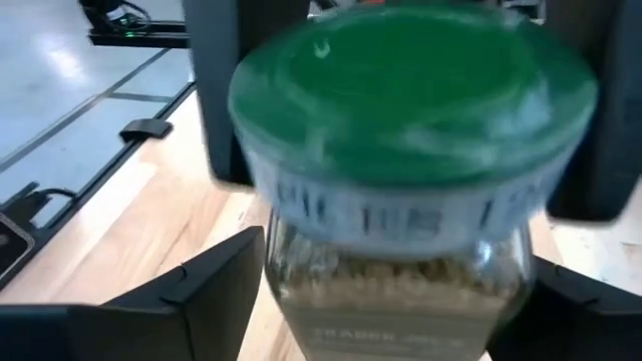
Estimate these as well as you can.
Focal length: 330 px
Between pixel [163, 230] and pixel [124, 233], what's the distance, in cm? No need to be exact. 3 cm.
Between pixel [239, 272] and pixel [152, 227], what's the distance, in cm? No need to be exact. 24 cm.
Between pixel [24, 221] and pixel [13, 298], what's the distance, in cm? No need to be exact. 6 cm.
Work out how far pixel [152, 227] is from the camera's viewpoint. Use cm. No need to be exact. 29 cm.
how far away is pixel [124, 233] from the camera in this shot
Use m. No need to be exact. 0.28 m.
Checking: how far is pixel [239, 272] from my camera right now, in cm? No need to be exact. 8 cm.
